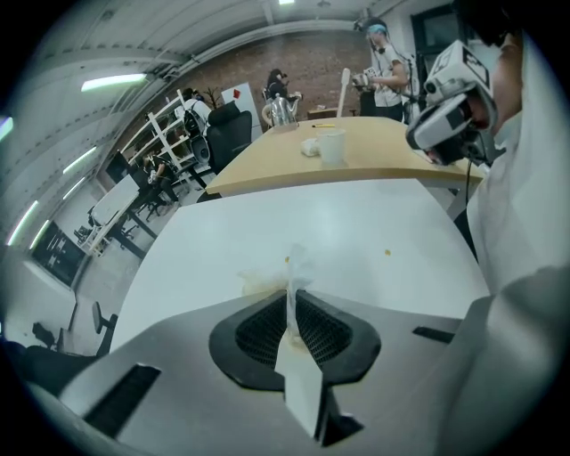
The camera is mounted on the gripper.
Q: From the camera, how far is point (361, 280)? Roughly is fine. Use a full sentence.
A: The range from the camera to point (361, 280) is 12 centimeters.
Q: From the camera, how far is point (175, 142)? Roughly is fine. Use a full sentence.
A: The range from the camera to point (175, 142) is 234 centimeters.
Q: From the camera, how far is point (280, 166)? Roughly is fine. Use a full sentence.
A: The range from the camera to point (280, 166) is 36 centimeters.
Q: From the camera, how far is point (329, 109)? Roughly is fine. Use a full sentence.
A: The range from the camera to point (329, 109) is 219 centimeters.
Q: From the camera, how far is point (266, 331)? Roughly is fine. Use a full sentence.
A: The range from the camera to point (266, 331) is 8 centimeters.
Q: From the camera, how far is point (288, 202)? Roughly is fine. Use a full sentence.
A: The range from the camera to point (288, 202) is 23 centimeters.
